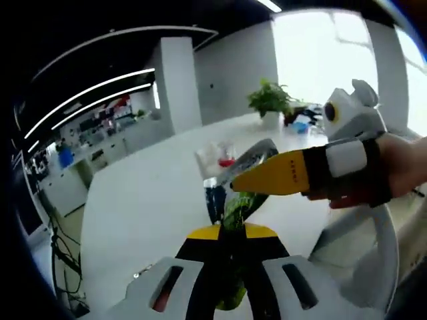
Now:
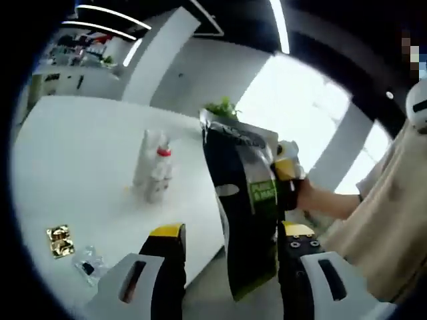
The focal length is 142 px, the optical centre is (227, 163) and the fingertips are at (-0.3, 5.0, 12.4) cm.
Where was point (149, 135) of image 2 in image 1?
[200, 154]
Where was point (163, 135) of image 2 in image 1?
[217, 147]
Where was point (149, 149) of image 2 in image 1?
[209, 166]
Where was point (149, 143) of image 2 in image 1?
[205, 161]
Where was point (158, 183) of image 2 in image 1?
[232, 193]
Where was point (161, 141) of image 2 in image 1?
[218, 153]
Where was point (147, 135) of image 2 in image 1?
[199, 155]
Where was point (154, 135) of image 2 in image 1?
[206, 152]
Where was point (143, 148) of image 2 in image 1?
[202, 169]
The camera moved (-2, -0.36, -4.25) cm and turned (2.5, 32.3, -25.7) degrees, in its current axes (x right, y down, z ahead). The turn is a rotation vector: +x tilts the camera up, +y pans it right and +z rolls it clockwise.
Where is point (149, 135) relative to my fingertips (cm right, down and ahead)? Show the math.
In image 1: (200, 154)
Lens distortion: too large to triangulate
Depth ~ 26.2 cm
Right of the camera ~ -16.5 cm
Down from the camera ~ -6.1 cm
Offset = (right, down, depth) - fingertips = (-16.5, -6.1, 26.2) - (-0.3, 5.0, 12.4) = (-16.2, -11.1, 13.8) cm
Between the fingers? no
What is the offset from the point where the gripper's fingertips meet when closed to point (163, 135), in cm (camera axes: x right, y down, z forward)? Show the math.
In image 1: (217, 147)
Lens distortion: too large to triangulate
Depth ~ 30.8 cm
Right of the camera ~ -15.3 cm
Down from the camera ~ -6.8 cm
Offset = (right, down, depth) - fingertips = (-15.3, -6.8, 30.8) - (-0.3, 5.0, 12.4) = (-15.0, -11.8, 18.4) cm
Between the fingers? no
